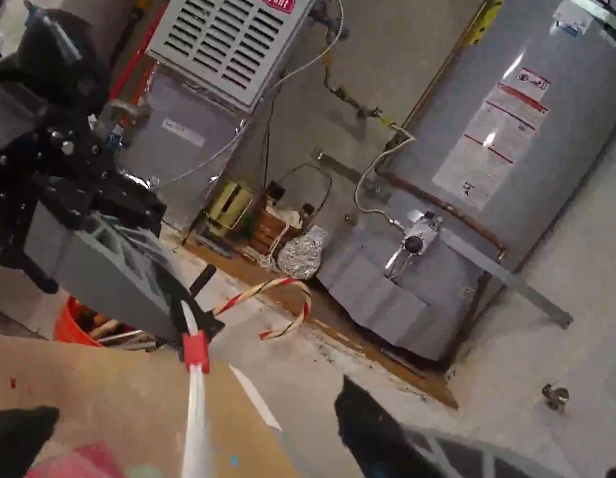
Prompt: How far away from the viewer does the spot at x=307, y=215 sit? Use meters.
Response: Looks like 1.948 meters.

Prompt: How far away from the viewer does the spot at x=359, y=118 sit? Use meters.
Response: Looks like 2.079 meters.

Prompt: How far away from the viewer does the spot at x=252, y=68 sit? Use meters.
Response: Looks like 1.376 meters.

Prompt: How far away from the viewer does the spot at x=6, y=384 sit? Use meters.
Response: Looks like 0.350 meters.

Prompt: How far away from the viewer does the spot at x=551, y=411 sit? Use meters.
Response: Looks like 1.413 meters.

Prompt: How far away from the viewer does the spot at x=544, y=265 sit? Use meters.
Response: Looks like 1.795 meters.

